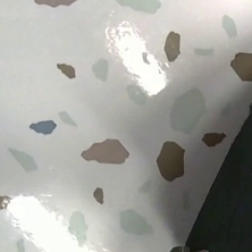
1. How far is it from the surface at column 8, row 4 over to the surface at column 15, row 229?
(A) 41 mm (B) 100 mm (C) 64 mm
(B)
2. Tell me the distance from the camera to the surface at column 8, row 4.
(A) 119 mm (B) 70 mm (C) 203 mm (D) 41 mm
(C)
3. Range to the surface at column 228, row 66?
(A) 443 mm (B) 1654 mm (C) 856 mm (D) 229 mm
(D)
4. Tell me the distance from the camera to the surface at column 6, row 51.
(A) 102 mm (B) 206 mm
(B)
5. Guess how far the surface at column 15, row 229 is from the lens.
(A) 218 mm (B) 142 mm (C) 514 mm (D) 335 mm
(A)
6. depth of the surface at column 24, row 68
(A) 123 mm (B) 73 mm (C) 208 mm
(C)
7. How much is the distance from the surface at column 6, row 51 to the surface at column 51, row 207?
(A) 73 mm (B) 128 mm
(A)
